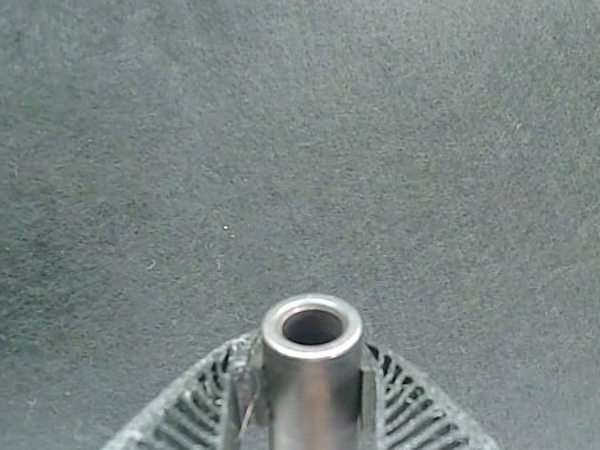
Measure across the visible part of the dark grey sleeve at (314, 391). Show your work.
Physical span ≈ 2.0 cm
Opposite edges: (261, 391), (362, 391)
Apparent span = 362 - 261 = 101 px
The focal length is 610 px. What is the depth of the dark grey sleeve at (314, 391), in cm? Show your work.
Depth = focal length × physical span / apparent span = 610 × 2.0 / 101 = 12.1 cm
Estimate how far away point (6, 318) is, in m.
0.204
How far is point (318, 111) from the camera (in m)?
0.256
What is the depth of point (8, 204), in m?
0.210
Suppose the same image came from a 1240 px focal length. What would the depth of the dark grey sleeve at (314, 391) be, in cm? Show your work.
Depth = focal length × physical span / apparent span = 1240 × 2.0 / 101 = 24.6 cm
